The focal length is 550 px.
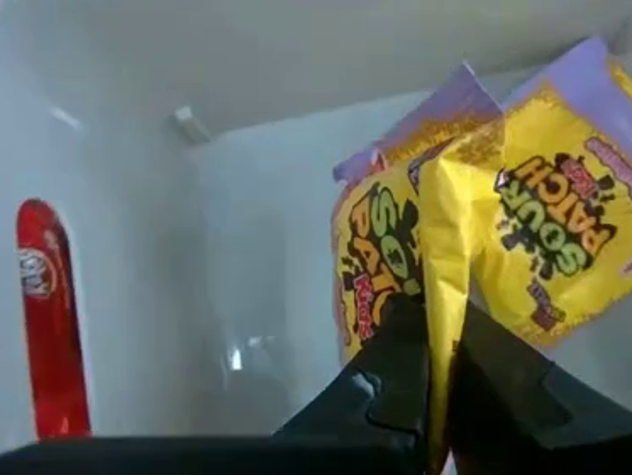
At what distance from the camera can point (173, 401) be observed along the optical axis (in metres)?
0.161

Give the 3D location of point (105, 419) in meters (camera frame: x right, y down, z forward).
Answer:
(-0.045, 0.040, 0.128)

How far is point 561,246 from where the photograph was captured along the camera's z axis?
0.158m

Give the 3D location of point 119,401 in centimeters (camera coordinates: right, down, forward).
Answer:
(-4.5, 3.8, 13.6)

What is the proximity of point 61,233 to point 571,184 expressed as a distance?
13.7cm

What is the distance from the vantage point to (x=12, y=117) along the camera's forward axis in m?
0.120

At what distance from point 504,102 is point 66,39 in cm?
12.1

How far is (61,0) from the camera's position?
4.64 inches

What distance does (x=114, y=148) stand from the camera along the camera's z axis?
15.2cm

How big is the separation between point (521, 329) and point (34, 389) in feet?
0.399

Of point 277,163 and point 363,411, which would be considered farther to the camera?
point 277,163

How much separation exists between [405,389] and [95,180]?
107 mm

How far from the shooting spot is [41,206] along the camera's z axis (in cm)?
12.4

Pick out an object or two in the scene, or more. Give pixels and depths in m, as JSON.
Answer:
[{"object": "yellow candy packet", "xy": [563, 226], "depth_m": 0.158}, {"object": "grey bin", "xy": [53, 82], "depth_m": 0.128}]

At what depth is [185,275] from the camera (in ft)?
0.583

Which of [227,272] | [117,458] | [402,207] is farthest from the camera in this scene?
[227,272]

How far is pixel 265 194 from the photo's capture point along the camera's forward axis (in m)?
0.182

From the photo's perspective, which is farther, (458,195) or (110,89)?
(110,89)
